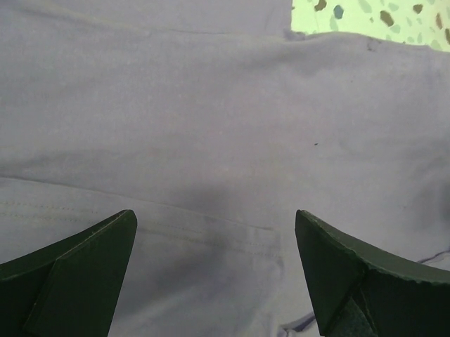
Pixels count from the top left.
fingertip-to-cloth at (246, 126) lateral offset: 0.022m right.
fingertip plane to the cloth at (246, 126): 0.085m.
